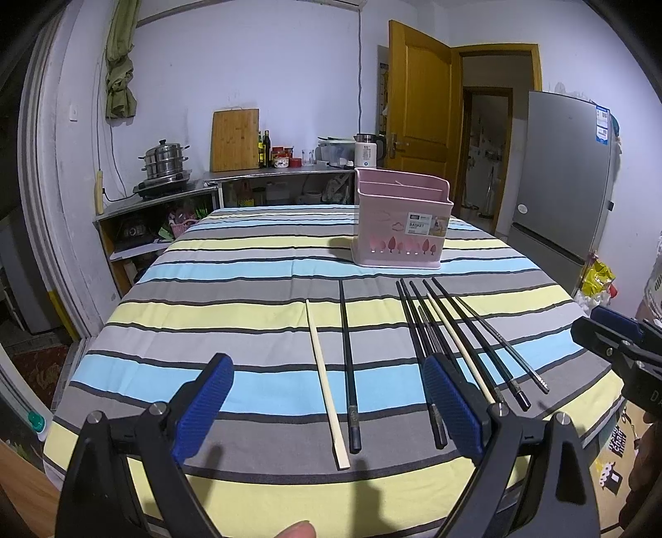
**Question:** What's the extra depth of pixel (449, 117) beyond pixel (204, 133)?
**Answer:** 281 millimetres

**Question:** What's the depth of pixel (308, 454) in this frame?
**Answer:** 148 millimetres

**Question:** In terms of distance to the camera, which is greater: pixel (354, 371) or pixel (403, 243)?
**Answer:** pixel (403, 243)

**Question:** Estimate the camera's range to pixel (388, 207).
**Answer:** 339 millimetres

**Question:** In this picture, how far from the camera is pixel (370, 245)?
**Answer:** 372 millimetres

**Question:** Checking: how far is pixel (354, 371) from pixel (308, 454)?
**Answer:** 88 millimetres

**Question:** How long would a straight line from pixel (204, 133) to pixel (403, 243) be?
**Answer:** 1619 millimetres

